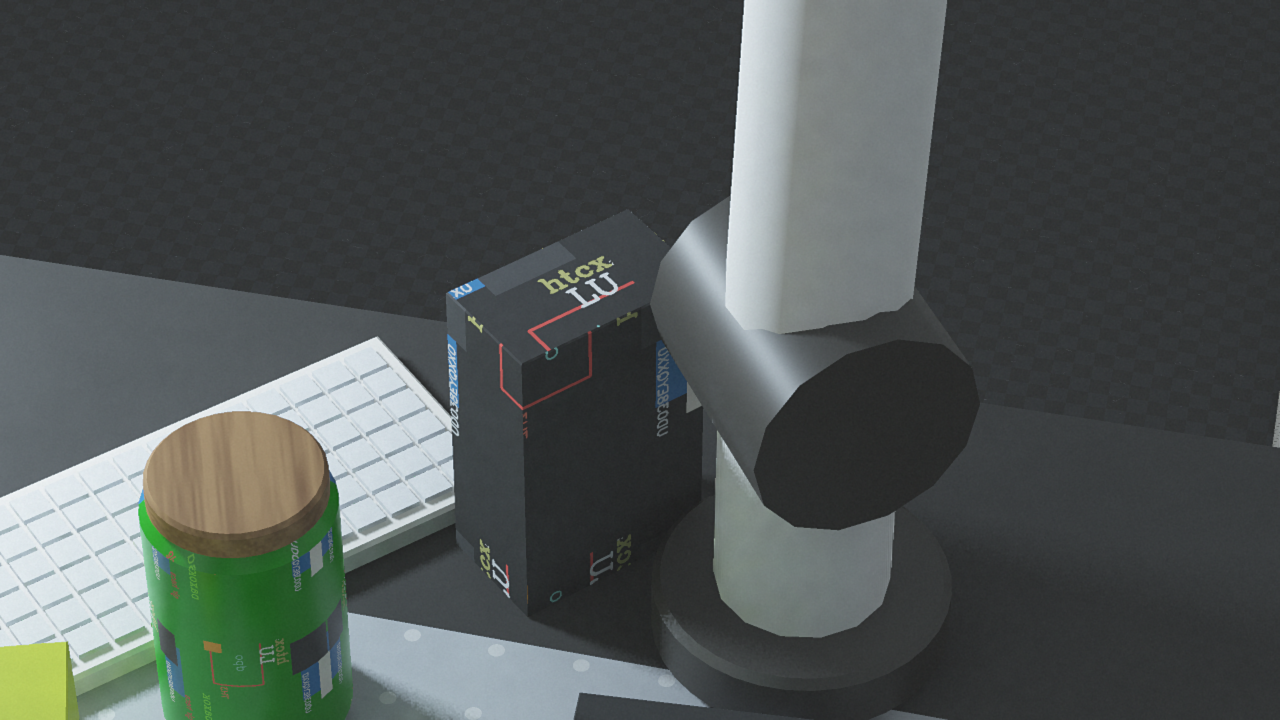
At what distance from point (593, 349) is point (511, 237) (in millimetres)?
1712

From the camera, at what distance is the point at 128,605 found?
1734mm

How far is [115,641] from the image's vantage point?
1.719 metres

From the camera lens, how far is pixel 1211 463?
1.833m

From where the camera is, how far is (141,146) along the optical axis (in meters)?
3.468

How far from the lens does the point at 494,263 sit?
334.4cm

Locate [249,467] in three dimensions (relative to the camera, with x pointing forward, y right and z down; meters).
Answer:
(1.610, -0.173, 0.048)

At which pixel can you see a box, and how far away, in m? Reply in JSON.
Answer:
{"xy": [568, 415], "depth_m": 1.682}

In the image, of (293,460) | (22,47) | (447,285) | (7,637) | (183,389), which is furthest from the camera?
(22,47)

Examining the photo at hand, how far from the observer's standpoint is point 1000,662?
173.2cm

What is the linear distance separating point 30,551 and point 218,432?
0.183 m

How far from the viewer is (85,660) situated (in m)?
1.711

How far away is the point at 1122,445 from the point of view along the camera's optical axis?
72.55 inches

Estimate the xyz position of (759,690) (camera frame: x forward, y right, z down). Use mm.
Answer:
(1680, 55, 153)

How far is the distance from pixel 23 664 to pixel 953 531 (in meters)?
0.510

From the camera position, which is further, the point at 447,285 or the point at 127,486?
the point at 447,285

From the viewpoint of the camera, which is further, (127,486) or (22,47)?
(22,47)

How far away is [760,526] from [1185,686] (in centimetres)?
22.7
